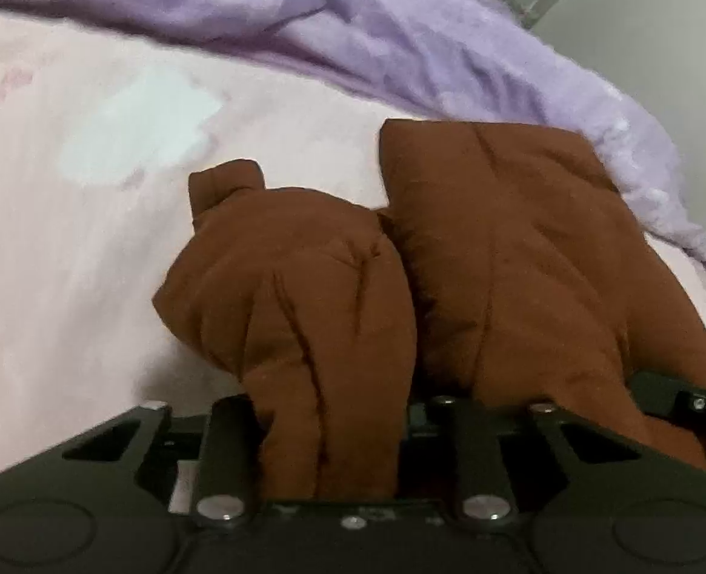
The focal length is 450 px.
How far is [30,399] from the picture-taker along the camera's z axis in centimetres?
13.9

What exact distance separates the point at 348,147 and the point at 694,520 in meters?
0.339

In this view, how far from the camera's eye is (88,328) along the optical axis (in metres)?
0.170

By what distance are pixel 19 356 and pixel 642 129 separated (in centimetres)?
107.2

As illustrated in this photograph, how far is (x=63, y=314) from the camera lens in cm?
16.7

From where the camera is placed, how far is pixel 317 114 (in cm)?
35.9

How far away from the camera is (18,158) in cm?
19.5

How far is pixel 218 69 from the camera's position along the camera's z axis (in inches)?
13.21

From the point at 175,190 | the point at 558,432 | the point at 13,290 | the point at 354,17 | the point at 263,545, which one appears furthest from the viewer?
the point at 354,17

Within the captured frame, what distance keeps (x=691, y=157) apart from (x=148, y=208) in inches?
68.23

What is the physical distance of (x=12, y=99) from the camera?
0.698ft

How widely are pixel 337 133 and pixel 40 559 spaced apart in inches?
13.88

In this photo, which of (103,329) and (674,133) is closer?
(103,329)

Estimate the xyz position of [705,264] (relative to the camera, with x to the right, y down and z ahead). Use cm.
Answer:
(79.1, -4.1, 79.2)

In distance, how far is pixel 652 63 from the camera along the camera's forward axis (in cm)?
139.3

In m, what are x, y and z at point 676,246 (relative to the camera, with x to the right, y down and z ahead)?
(0.612, -0.069, 0.696)

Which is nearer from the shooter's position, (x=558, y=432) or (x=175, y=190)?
(x=558, y=432)

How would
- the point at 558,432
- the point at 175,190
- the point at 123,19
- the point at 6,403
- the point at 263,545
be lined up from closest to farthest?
the point at 263,545
the point at 558,432
the point at 6,403
the point at 175,190
the point at 123,19

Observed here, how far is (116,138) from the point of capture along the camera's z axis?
0.240m

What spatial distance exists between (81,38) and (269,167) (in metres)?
0.206

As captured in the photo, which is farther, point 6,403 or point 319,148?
point 319,148

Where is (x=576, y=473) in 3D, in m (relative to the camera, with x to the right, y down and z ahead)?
(0.037, 0.032, 0.065)

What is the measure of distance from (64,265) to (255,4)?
0.302 metres
